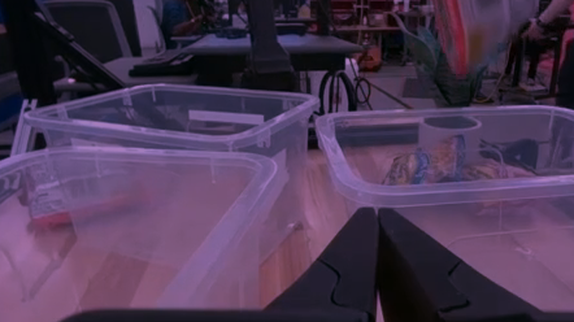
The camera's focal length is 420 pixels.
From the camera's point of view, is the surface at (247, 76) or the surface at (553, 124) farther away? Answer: the surface at (247, 76)
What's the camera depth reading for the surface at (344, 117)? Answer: about 38.2 cm
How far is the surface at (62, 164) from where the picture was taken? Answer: about 39.3 cm
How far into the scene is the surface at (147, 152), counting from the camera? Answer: about 33.3 cm
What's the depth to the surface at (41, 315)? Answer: about 36.9 cm
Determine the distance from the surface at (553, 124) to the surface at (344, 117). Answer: about 21.2 cm
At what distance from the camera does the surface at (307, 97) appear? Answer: about 45.4 cm
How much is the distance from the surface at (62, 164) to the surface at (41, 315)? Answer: about 12.6 cm
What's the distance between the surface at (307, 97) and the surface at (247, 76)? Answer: about 28.8 cm
